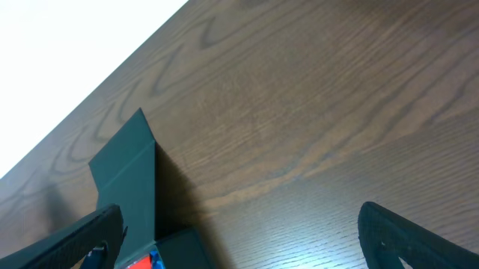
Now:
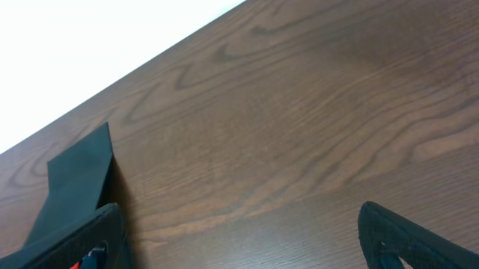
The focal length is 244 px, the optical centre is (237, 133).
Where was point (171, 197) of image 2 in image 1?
[215, 166]
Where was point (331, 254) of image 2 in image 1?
[413, 207]
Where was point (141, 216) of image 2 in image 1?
[187, 188]
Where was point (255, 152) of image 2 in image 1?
[306, 104]
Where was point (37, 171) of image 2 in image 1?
[74, 156]
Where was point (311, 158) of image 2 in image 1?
[377, 102]
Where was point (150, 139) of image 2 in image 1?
[182, 108]
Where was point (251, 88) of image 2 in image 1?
[291, 31]
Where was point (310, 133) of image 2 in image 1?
[372, 72]
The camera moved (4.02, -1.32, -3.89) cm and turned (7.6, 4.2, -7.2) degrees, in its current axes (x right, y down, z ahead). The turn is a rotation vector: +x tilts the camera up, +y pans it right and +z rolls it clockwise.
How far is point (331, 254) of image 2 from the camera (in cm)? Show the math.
Same point in image 1: (413, 207)
Lens distortion: small
Corrected for the turn = (413, 207) rotated by (-7.6, -4.2, 7.2) degrees = (383, 260)
Disparity in x = 383 - 331 = 52 px
Pixels from centre = 383 - 237 = 146 px
Depth = (focal length × move right - pixels from centre × move ahead) / disparity = (244 × 4.02 - 146 × (-3.89)) / 52 = (980.88 - (-567.94)) / 52 = 1548.82 / 52 = 29.8 cm
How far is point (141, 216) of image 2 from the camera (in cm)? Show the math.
Same point in image 1: (187, 188)
Lens distortion: small
Corrected for the turn = (187, 188) rotated by (-7.6, -4.2, 7.2) degrees = (157, 216)
Disparity in x = 157 - 141 = 16 px
Pixels from centre = 157 - 237 = -80 px
Depth = (focal length × move right - pixels from centre × move ahead) / disparity = (244 × 4.02 - (-80) × (-3.89)) / 16 = (980.88 - 311.2) / 16 = 669.68 / 16 = 41.9 cm
